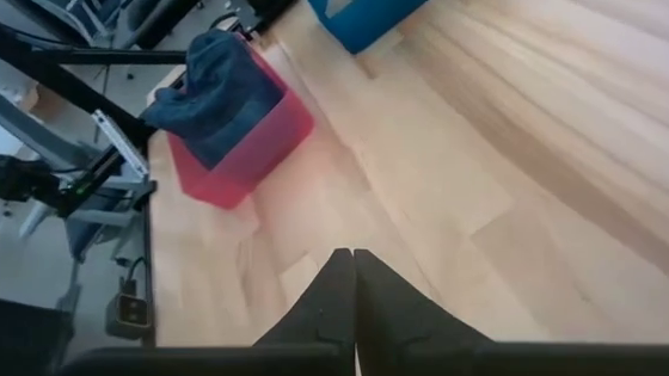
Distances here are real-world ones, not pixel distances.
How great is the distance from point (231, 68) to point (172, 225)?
0.256 metres

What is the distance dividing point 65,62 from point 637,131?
788mm

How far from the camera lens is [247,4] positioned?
2.461 feet

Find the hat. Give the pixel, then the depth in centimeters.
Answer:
[221,90], 48.0 centimeters

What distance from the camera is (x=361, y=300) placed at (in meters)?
0.082

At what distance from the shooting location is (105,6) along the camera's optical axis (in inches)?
141.07

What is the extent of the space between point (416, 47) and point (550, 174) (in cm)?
23.3

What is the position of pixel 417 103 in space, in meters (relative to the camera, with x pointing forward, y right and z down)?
(0.424, 0.089, -0.091)

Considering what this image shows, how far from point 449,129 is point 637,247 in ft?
0.590

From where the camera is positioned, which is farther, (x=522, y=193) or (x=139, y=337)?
(x=139, y=337)

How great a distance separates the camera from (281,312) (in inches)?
15.24

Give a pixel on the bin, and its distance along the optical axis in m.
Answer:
[250, 150], 0.463 m

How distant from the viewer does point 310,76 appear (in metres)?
0.561

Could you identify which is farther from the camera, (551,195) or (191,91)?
(191,91)

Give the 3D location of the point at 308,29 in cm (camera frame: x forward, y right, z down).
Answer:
(63.0, -4.2, -25.6)

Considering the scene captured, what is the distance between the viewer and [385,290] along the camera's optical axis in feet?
0.257

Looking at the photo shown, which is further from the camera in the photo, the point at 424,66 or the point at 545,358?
the point at 424,66

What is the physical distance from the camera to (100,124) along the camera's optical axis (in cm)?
71.1

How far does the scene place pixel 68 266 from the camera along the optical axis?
269.3cm
